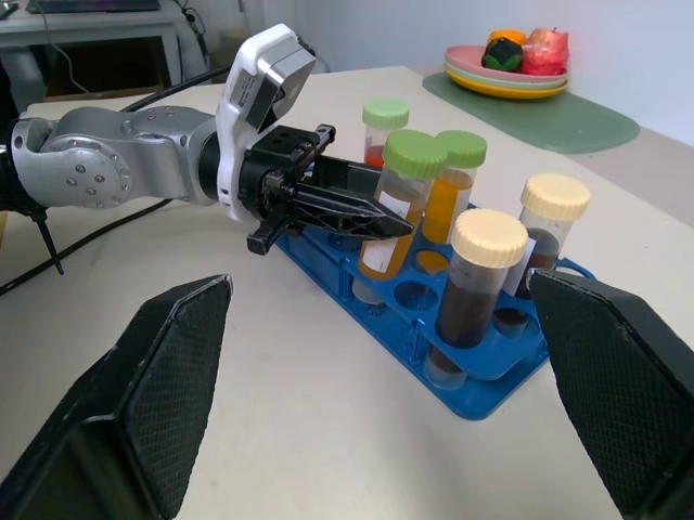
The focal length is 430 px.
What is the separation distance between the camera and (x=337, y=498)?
8.45 inches

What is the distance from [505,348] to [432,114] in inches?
18.60

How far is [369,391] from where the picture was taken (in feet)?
0.866

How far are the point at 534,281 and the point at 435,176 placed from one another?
0.141m

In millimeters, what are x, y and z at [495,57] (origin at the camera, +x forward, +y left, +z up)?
(671, -239, 316)

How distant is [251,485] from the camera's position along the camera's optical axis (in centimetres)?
21.8

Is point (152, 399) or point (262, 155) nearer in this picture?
point (152, 399)

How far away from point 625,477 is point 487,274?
0.143m

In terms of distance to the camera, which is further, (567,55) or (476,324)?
(567,55)

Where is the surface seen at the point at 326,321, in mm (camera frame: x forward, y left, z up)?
(307, 11, -45)

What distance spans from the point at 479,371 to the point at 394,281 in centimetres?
7.8

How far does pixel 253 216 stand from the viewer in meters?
0.280

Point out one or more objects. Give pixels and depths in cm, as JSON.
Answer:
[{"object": "green cap", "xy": [386, 112], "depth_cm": 30.4}]

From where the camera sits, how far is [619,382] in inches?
2.72

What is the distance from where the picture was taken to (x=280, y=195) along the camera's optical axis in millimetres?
253

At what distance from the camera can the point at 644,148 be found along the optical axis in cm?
56.4

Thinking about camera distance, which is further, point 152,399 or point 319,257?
point 319,257

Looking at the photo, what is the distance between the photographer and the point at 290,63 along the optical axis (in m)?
0.224
